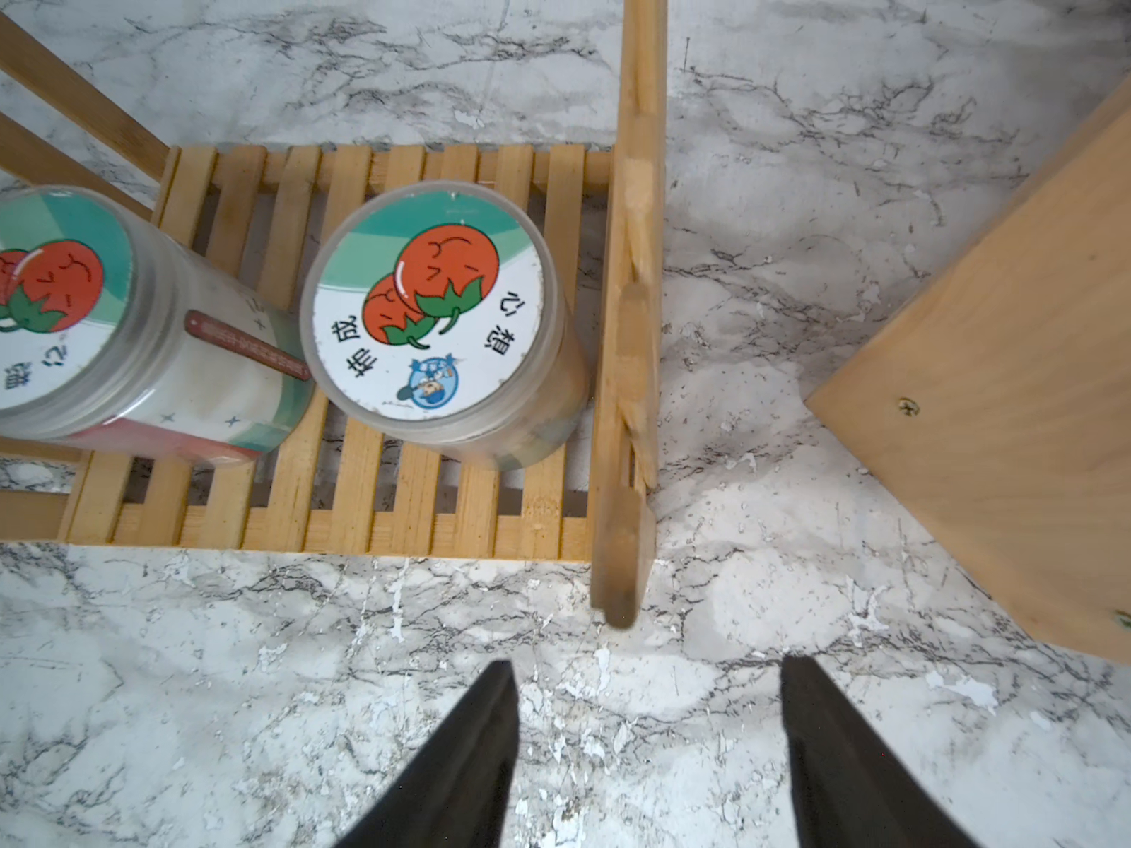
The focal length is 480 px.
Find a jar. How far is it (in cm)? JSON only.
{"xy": [119, 348], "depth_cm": 15.5}
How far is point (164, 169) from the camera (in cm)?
27.4
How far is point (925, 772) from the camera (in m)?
0.216
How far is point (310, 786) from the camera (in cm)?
22.2
